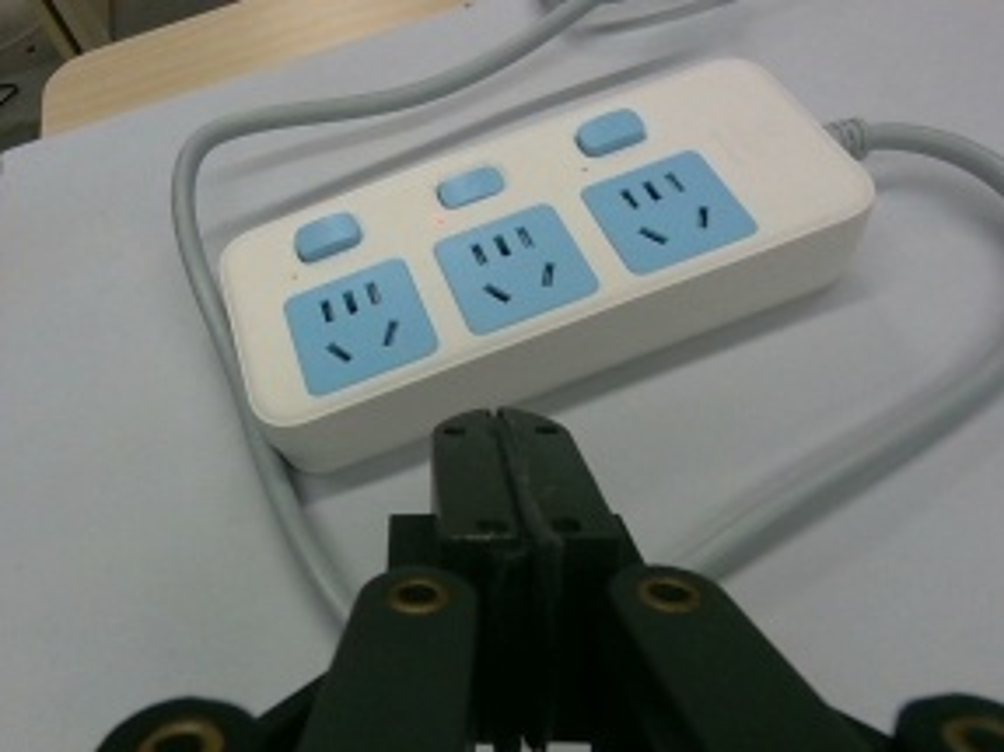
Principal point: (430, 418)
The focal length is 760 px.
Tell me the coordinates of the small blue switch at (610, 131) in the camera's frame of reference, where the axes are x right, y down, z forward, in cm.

(5.0, -8.0, 20.9)

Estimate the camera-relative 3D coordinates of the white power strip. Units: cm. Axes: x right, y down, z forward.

(5.2, -5.0, 19.4)

